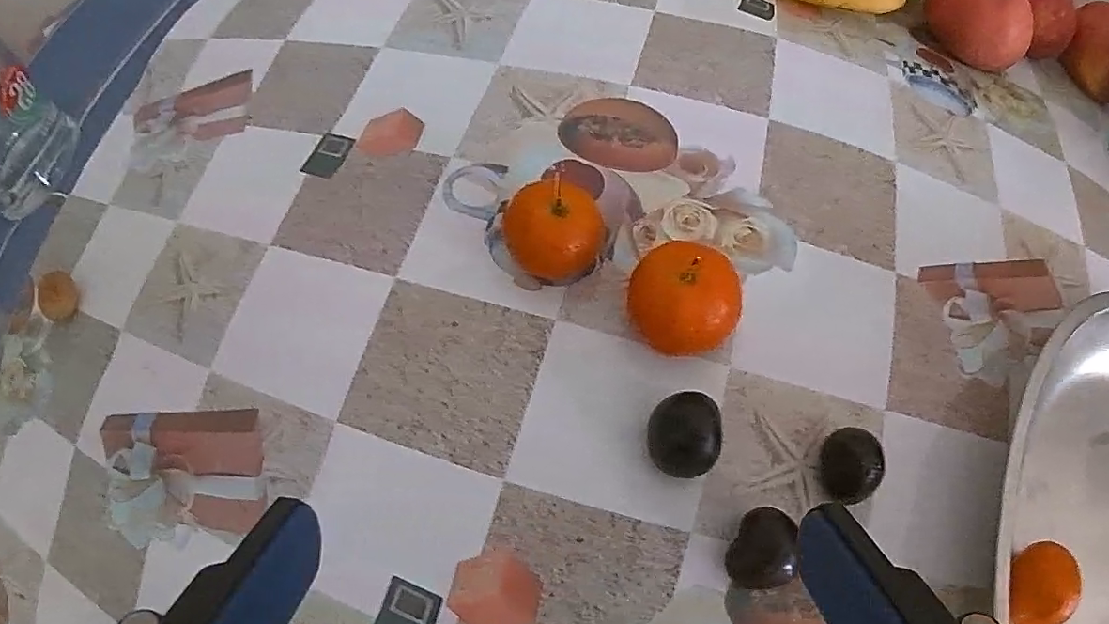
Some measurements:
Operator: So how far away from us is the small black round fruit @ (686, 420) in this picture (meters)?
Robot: ~0.177 meters
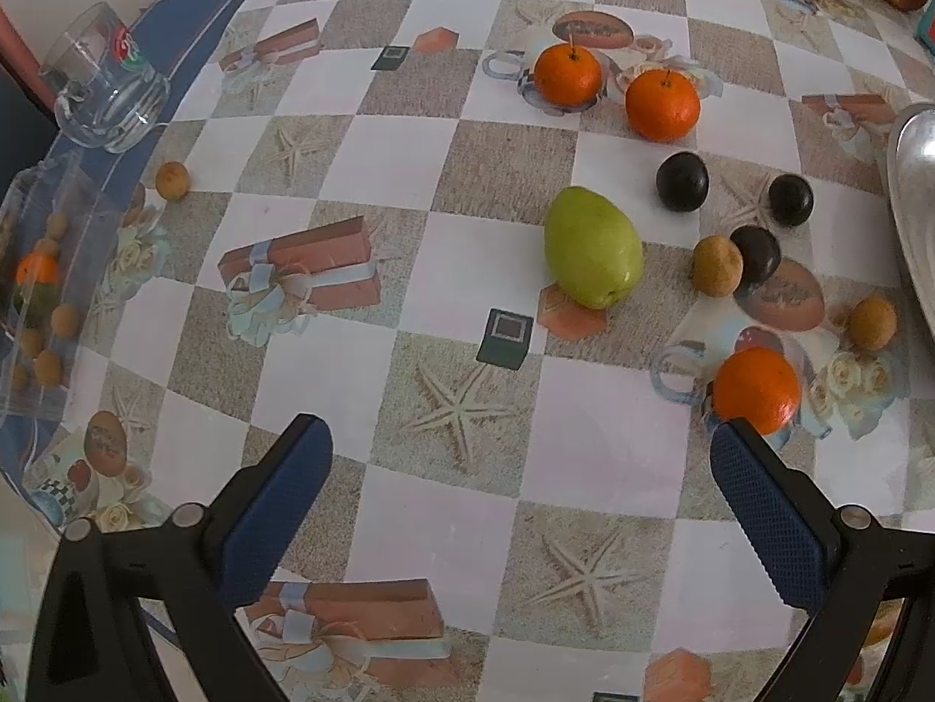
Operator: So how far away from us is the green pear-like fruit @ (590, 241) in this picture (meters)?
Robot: ~0.177 meters
